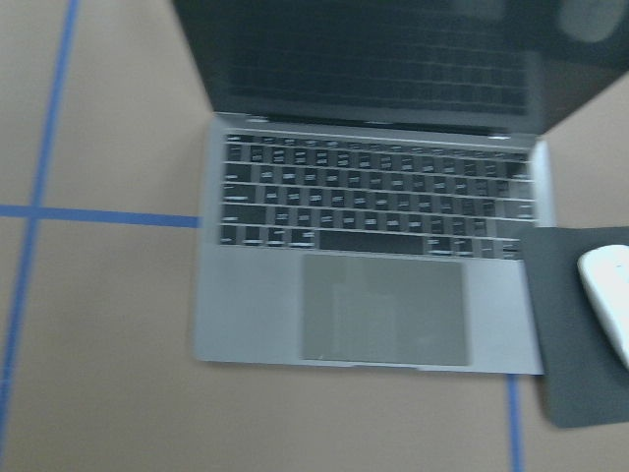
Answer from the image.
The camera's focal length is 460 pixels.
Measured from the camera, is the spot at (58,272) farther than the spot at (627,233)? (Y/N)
N.

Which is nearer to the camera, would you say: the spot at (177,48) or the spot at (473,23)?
That's the spot at (473,23).

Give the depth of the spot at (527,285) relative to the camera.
39.6 cm or so.

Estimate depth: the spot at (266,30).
I'd say 29.2 cm.

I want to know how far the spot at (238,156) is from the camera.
39.9 cm, roughly.

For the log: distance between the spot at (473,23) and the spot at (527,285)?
Best guess: 22.7 cm.

